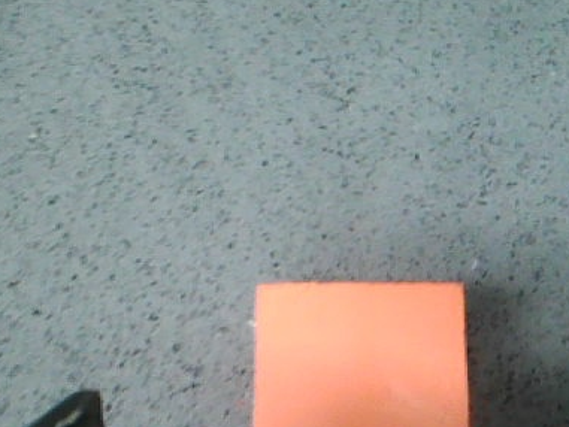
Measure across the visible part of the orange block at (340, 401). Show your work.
True span ≈ 5.8 cm
Edge pixels: (254, 401), (468, 401)
Apparent span = 468 - 254 = 214 px
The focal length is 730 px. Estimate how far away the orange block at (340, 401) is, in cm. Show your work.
Distance = focal length · true span / apparent span = 730 · 5.8 / 214 = 19.8 cm
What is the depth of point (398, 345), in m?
0.205
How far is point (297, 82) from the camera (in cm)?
30.3
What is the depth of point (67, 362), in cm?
26.0
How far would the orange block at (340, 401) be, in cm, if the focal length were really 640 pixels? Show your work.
Distance = focal length · true span / apparent span = 640 · 5.8 / 214 = 17.3 cm
